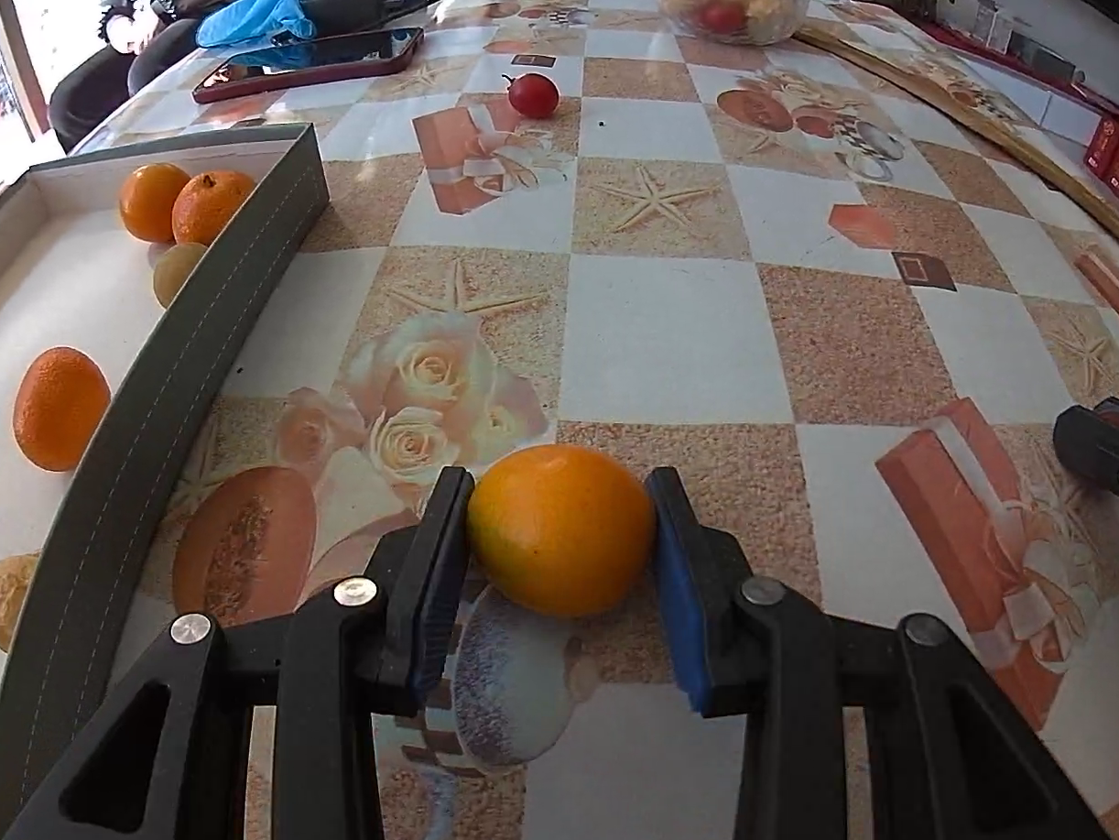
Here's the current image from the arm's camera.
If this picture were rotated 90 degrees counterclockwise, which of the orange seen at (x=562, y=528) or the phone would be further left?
The phone.
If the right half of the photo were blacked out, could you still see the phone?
Yes.
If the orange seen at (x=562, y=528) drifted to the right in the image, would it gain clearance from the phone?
Yes.
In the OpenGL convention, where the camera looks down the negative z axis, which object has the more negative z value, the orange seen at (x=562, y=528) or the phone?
The phone.
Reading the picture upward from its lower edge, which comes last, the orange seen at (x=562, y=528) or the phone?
The phone.
